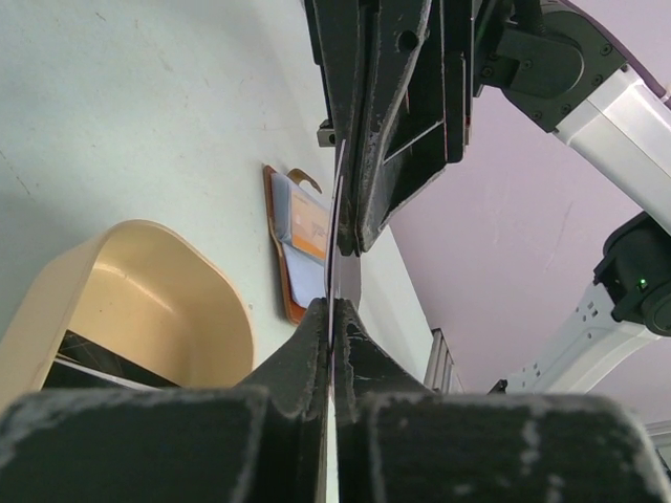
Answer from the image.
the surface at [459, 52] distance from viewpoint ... 20 centimetres
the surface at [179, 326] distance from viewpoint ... 24 centimetres
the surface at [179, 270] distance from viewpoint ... 22 centimetres
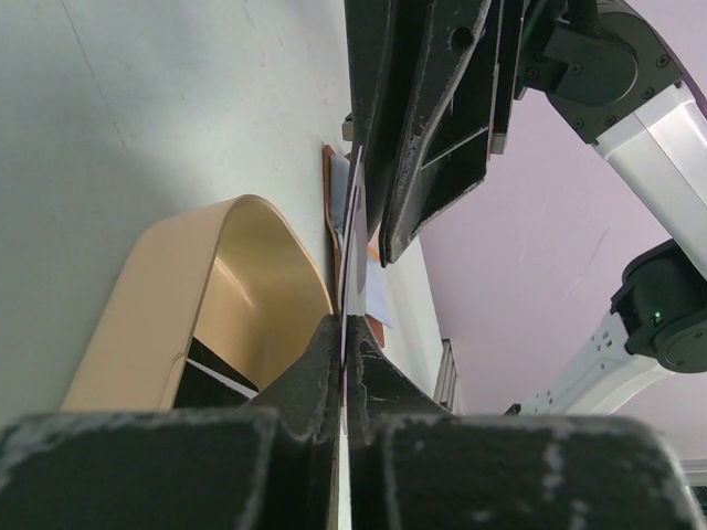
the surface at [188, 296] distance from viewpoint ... 13 centimetres
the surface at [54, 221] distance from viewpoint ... 14 centimetres
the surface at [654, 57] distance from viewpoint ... 25 centimetres
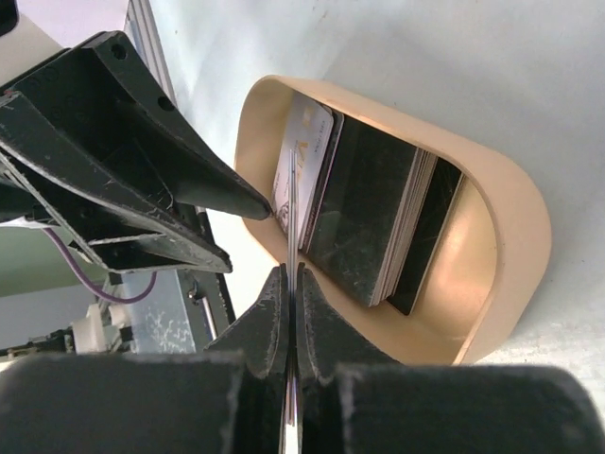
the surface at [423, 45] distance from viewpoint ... 19 centimetres
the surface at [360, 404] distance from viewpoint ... 3 centimetres
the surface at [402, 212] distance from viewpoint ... 18 centimetres
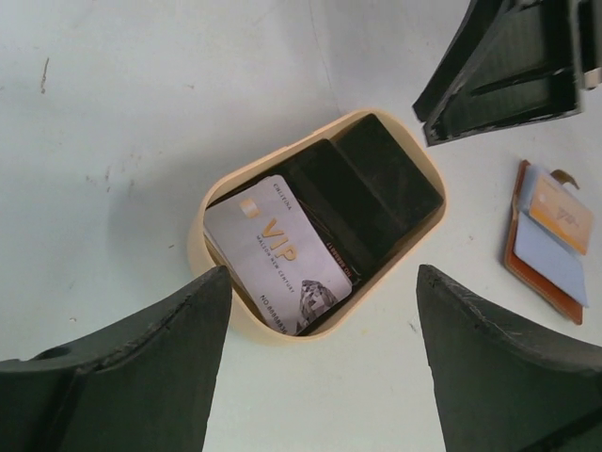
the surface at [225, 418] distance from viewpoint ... 22 centimetres
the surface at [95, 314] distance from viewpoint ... 21 centimetres
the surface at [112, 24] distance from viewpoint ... 28 centimetres
